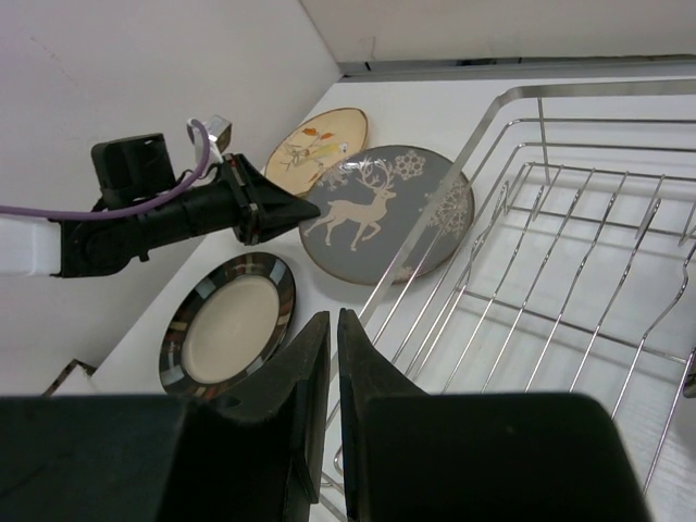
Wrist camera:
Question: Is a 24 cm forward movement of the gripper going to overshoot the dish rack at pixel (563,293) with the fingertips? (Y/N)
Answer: Y

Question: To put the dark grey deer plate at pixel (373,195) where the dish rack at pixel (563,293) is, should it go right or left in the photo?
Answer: right

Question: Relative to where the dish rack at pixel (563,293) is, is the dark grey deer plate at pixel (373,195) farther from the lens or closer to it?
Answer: farther

